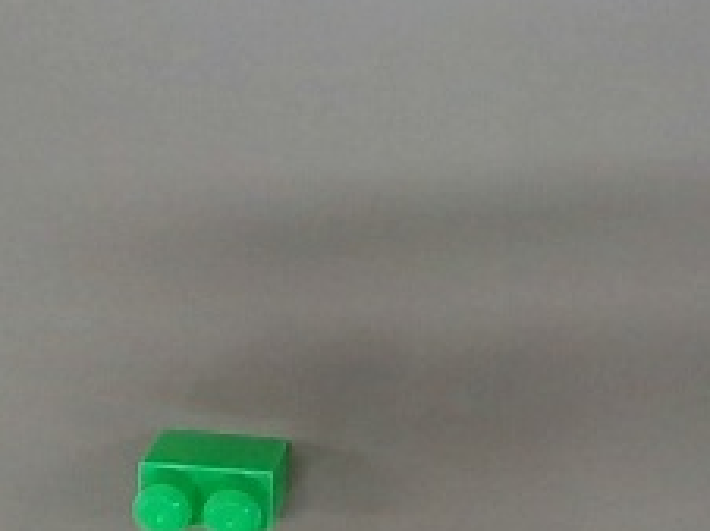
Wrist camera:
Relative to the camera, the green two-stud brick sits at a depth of 55.6cm.
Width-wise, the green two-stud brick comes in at 6.6cm.
